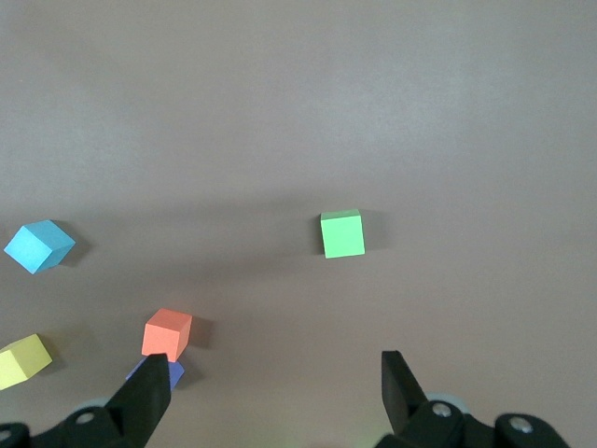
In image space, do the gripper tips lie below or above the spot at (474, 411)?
above
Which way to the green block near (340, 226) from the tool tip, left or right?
right
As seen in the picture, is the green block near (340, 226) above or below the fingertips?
above
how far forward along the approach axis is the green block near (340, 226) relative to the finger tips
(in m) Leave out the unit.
0.386
